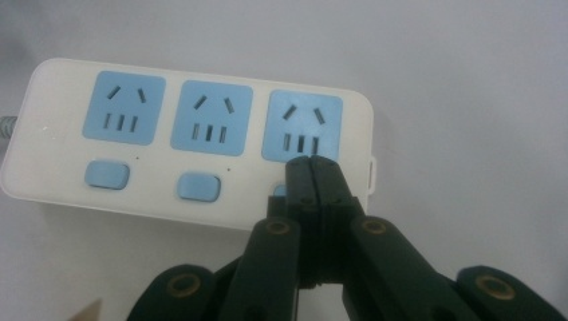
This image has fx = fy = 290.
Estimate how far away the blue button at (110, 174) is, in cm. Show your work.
Actual size ≈ 1.9 cm
Endpoints: (86, 171), (128, 177)
Size in pixels = √((128 - 86)² + (177 - 171)²) = 42 px
Distance = focal length · actual size / size in pixels = 290 · 1.9 / 42 = 13.1 cm
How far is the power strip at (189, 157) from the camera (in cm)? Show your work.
Actual size ≈ 6.8 cm
Endpoints: (183, 219), (199, 74)
Size in pixels = √((199 - 183)² + (219 - 74)²) = 146 px
Distance = focal length · actual size / size in pixels = 290 · 6.8 / 146 = 13.5 cm
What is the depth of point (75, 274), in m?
0.148
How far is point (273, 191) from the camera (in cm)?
12.8
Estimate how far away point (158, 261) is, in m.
0.149
